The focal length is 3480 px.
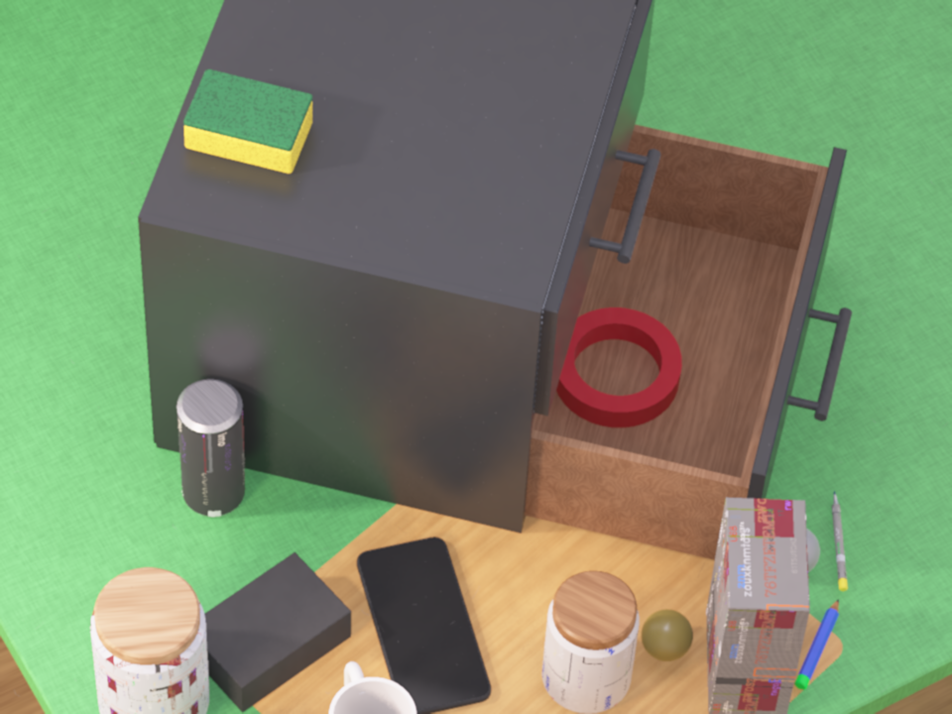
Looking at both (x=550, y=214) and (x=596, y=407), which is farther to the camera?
(x=596, y=407)

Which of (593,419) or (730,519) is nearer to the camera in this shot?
(730,519)

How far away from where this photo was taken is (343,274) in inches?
105.80

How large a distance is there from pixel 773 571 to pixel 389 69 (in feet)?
1.666

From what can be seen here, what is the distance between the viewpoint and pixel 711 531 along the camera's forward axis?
9.413 feet

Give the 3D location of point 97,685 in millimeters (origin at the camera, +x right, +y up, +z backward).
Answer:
(-301, -261, -2764)

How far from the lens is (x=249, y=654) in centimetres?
279.5

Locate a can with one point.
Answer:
[211, 447]

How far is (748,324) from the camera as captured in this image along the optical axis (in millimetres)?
3041

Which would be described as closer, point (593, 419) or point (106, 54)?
point (593, 419)

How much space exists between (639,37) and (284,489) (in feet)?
1.595

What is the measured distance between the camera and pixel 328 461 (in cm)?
290.6

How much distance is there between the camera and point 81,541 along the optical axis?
2.901m

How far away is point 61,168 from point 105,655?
23.49 inches

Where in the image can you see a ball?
[666, 635]

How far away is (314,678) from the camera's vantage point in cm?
283.2

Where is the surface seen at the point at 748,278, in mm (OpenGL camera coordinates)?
(241, 70, -3070)

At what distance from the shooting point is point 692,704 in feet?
9.288

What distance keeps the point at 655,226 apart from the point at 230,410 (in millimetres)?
482
